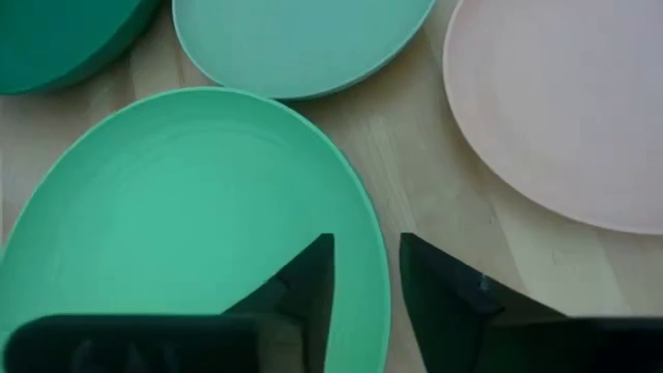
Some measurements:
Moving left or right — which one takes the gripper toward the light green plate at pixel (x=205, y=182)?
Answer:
left
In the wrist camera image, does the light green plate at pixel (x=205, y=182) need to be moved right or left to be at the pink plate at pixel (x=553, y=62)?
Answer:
right
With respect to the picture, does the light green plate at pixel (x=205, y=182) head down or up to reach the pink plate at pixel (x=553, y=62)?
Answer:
up
